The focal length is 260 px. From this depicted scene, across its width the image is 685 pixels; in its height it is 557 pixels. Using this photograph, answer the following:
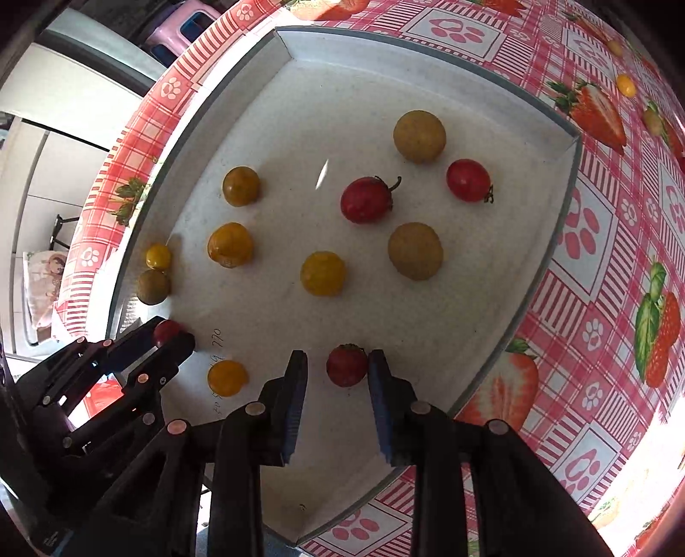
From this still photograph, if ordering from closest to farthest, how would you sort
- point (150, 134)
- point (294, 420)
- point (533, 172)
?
point (294, 420) → point (533, 172) → point (150, 134)

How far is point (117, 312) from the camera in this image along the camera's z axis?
0.15 metres

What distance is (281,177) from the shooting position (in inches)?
5.62

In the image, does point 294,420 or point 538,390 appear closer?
point 294,420

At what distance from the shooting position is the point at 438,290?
0.394 feet

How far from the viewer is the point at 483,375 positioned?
88mm

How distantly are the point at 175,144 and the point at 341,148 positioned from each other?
10.9 cm

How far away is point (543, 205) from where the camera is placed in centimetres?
10.5

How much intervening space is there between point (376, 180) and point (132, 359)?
0.18m

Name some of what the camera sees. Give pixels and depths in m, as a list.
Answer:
- shallow white tray [428,342]: 0.121 m

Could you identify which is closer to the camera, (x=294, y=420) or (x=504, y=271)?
(x=294, y=420)

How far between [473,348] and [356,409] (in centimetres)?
6.8

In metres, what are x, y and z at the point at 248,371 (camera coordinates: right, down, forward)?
(-0.052, 0.047, 0.146)

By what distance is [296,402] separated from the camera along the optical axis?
9.2 centimetres

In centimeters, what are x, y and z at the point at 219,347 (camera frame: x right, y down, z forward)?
(-7.3, 3.5, 15.2)

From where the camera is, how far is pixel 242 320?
0.483ft

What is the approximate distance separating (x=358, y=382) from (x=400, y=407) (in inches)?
2.03

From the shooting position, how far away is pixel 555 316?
0.346ft
